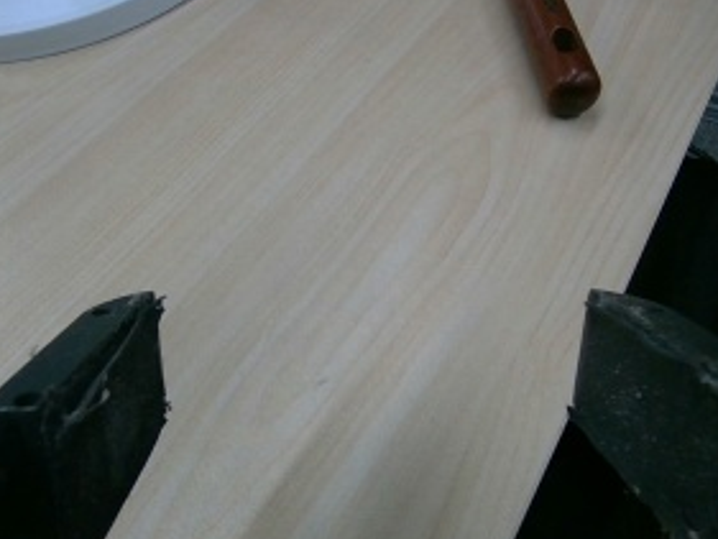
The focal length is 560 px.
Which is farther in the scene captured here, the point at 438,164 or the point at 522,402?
the point at 438,164

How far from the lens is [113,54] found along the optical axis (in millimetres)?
240

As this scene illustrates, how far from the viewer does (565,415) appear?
0.142m

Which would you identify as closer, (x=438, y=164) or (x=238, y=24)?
(x=438, y=164)

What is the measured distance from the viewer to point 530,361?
5.95 inches

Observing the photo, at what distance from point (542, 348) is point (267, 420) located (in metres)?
0.077

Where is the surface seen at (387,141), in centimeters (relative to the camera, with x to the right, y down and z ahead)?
(1.0, -4.6, 20.1)

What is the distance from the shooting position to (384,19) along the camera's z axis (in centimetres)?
24.5

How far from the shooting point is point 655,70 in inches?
8.58

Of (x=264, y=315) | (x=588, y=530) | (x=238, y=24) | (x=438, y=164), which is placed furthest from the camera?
(x=238, y=24)

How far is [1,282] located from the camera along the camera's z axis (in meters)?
0.172

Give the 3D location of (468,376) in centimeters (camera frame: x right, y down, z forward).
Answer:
(2.9, 2.9, 14.9)

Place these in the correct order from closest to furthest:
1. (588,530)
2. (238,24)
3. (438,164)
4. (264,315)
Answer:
1. (588,530)
2. (264,315)
3. (438,164)
4. (238,24)

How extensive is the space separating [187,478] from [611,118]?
18.3cm

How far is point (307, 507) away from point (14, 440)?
84 millimetres

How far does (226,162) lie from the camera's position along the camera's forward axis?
19.9 cm

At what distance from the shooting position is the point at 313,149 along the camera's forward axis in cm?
20.0

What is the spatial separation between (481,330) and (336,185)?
0.071 meters

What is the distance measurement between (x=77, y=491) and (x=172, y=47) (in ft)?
0.721

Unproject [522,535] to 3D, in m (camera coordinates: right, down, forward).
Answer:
(0.037, 0.061, 0.128)

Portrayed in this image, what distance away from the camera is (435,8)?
0.247 meters

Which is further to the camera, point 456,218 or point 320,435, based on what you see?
point 456,218

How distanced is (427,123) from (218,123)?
0.079 meters
